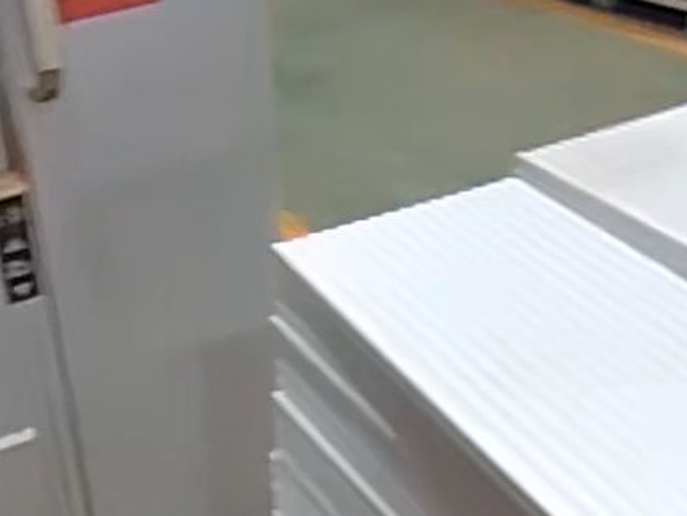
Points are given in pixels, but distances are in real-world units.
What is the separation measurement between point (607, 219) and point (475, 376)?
242mm

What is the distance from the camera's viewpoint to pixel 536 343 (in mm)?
820

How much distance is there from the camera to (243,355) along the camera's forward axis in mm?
1326

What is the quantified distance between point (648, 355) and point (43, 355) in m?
0.64

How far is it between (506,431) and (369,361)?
11.5 cm

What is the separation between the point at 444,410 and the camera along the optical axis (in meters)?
0.75

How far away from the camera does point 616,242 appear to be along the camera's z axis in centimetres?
93.0

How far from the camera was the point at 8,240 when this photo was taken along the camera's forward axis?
3.585ft

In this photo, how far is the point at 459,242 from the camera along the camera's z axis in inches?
36.97

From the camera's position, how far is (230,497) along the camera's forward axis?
4.590 feet

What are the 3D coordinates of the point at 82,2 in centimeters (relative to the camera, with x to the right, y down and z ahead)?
(-24.3, -23.9, 101.0)

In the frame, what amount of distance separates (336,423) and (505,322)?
0.16 metres

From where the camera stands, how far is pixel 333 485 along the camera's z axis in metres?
0.95

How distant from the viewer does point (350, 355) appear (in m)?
0.84

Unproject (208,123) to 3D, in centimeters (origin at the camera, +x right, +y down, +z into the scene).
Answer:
(-14.9, -14.8, 121.1)

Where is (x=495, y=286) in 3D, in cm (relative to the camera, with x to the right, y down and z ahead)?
(11.3, 2.1, 88.5)
